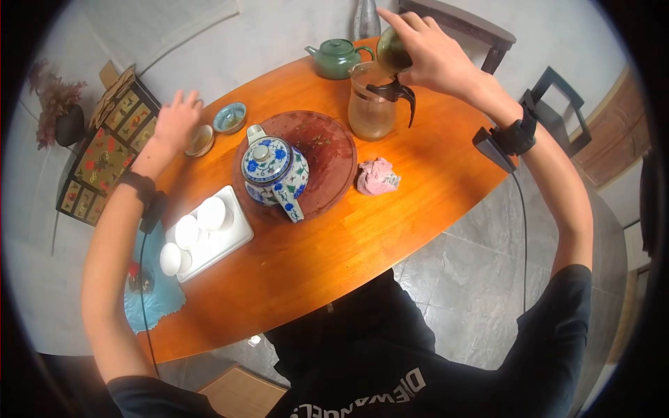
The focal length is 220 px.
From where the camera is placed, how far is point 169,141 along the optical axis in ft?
0.836

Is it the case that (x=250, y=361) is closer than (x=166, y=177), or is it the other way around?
(x=166, y=177)

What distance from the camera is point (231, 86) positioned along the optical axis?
116.4 centimetres

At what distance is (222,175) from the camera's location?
0.428 m

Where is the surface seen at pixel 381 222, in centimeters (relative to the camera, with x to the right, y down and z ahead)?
(9.0, 3.5, 36.4)

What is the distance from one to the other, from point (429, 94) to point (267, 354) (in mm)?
1283

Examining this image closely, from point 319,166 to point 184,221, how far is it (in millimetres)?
273

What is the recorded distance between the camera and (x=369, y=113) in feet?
1.118

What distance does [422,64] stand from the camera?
7.92 inches

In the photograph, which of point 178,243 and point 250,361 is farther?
point 250,361

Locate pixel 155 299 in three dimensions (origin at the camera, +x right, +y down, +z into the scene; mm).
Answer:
(-400, 225, 334)

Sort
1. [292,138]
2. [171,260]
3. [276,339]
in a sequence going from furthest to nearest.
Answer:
[276,339] → [292,138] → [171,260]

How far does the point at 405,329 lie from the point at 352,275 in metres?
0.200

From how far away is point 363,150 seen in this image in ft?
1.340

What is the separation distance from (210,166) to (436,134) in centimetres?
51.4

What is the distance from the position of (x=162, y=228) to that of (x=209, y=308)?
23.1 centimetres

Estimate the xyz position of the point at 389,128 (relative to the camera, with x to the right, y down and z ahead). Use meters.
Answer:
(0.116, -0.144, 0.387)

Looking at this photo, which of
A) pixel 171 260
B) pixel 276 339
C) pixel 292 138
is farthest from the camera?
pixel 276 339

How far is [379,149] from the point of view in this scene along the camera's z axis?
0.410 metres

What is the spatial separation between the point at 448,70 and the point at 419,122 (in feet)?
0.856

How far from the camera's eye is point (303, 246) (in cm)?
36.2

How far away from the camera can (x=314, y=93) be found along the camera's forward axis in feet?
1.556

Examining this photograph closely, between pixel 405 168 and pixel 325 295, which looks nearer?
pixel 325 295
